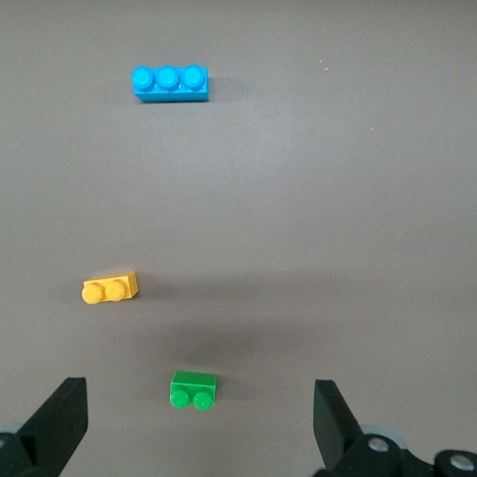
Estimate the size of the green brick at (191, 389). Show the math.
Physical size: about 6.3 cm
Edge pixels: (170, 388), (215, 392)
Size in pixels = sqrt((215 - 170)^2 + (392 - 388)^2) = 45 px
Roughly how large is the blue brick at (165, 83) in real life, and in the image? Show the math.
Physical size: about 9.2 cm
Edge pixels: (133, 83), (207, 83)
Size in pixels = 207 - 133 = 74 px
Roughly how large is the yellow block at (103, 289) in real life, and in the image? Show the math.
Physical size: about 7.2 cm
Edge pixels: (81, 293), (136, 284)
Size in pixels = sqrt((136 - 81)^2 + (293 - 284)^2) = 56 px
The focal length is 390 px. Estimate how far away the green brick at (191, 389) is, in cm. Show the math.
Distance = focal length * physical size / size in pixels = 390 * 6.3 / 45 = 54.6 cm
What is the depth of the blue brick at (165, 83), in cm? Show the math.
Distance = focal length * physical size / size in pixels = 390 * 9.2 / 74 = 48.5 cm
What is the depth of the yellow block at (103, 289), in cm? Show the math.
Distance = focal length * physical size / size in pixels = 390 * 7.2 / 56 = 50.1 cm
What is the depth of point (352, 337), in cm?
55.9
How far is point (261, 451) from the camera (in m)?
0.58
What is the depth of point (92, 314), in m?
0.56
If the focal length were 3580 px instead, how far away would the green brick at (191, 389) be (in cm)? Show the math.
Distance = focal length * physical size / size in pixels = 3580 * 6.3 / 45 = 501.2 cm
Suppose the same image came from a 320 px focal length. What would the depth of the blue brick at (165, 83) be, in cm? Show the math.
Distance = focal length * physical size / size in pixels = 320 * 9.2 / 74 = 39.8 cm
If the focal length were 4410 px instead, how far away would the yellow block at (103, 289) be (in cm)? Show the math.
Distance = focal length * physical size / size in pixels = 4410 * 7.2 / 56 = 567.0 cm
